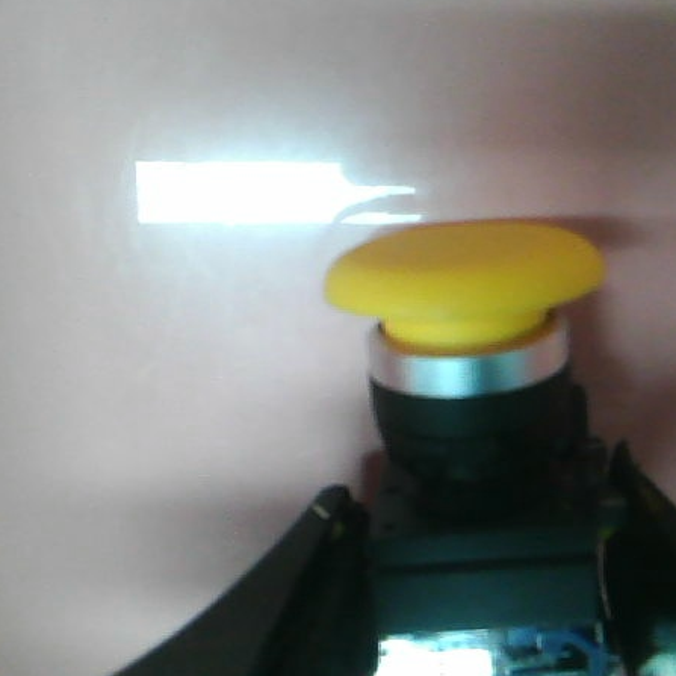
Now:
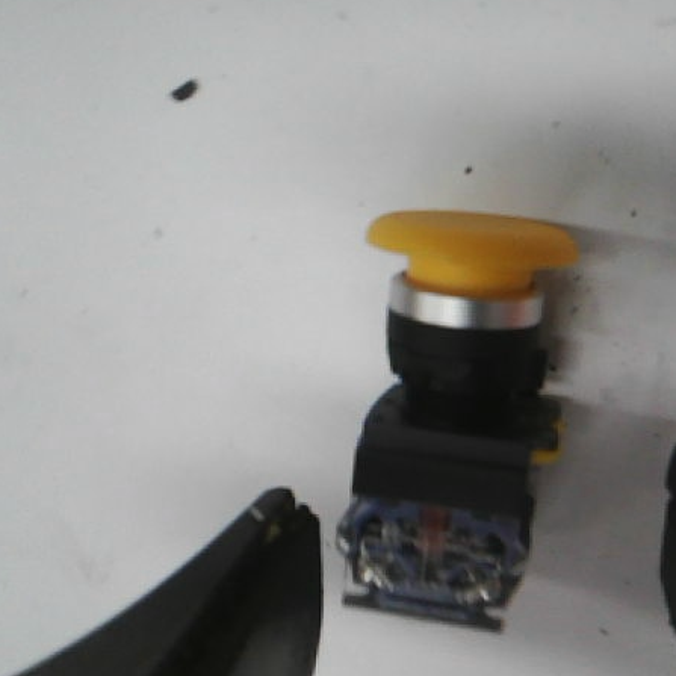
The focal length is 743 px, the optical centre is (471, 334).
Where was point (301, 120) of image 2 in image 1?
out of view
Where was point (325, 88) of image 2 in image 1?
out of view
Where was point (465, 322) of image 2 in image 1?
moved
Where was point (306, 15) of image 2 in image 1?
out of view
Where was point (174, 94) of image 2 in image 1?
out of view
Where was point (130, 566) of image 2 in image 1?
out of view
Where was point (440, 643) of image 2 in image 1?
out of view
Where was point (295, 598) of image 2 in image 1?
on the gripper
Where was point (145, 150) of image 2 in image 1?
out of view
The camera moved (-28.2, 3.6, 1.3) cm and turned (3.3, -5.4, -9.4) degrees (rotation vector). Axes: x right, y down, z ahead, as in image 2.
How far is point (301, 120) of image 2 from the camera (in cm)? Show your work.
Same point in image 1: out of view, so can't triangulate
Estimated depth ≈ 15.2 cm
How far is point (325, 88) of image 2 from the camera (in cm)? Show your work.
Same point in image 1: out of view, so can't triangulate
Estimated depth ≈ 15.0 cm
